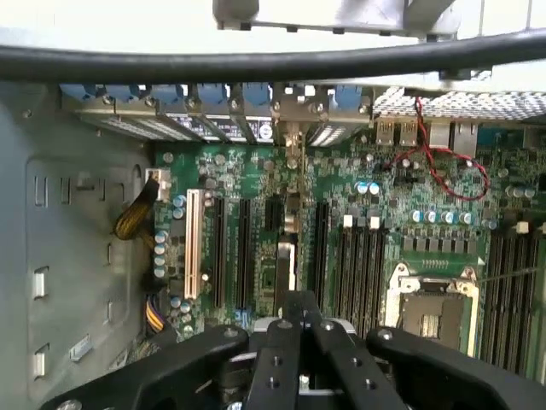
[INFO] farther from viewpoint the spot at pixel [140, 375] vs the spot at pixel [352, 142]: The spot at pixel [352, 142]
[INFO] range to the motherboard at [341, 248]: 27 centimetres
[INFO] real distance the motherboard at [341, 248] to the spot at pixel [352, 142]: 9 centimetres
[INFO] estimated 3D distance, the spot at pixel [413, 343] to the spot at pixel [140, 375]: 8 centimetres
[INFO] distance camera to the spot at pixel [90, 105]: 16 centimetres
[INFO] the spot at pixel [173, 230] depth: 27 centimetres
[INFO] the spot at pixel [413, 343]/the spot at pixel [285, 182] farther from lens: The spot at pixel [285, 182]
